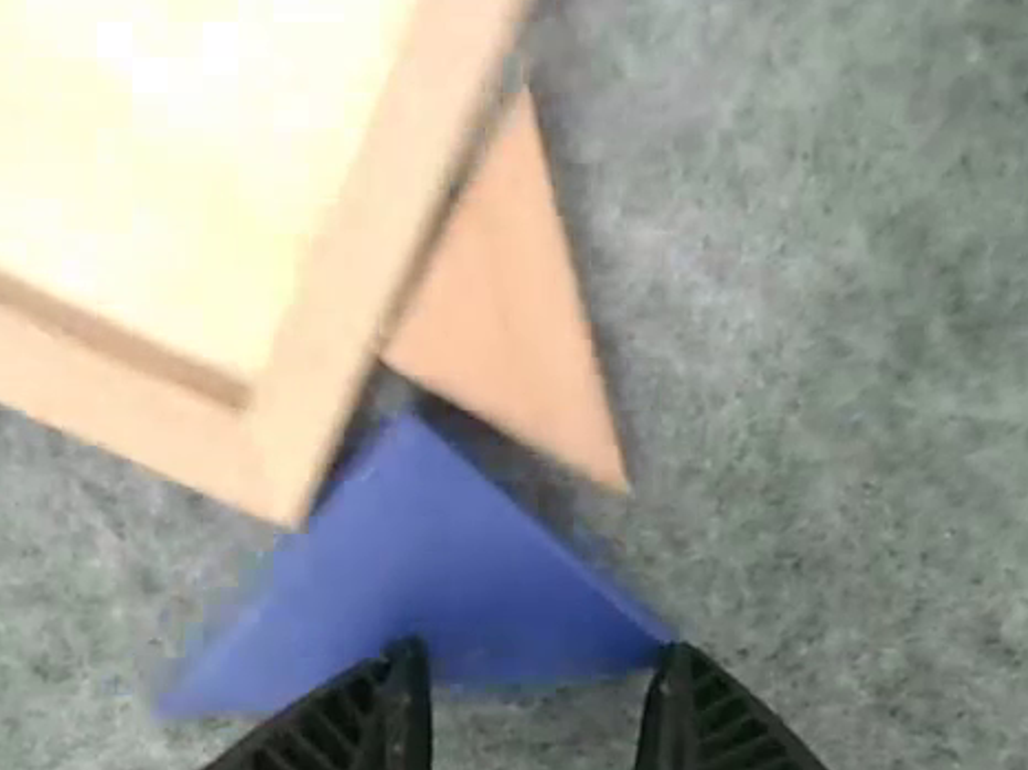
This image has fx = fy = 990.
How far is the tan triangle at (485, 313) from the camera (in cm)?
11.7
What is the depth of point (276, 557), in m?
0.119
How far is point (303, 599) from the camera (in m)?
0.119
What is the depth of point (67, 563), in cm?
12.1
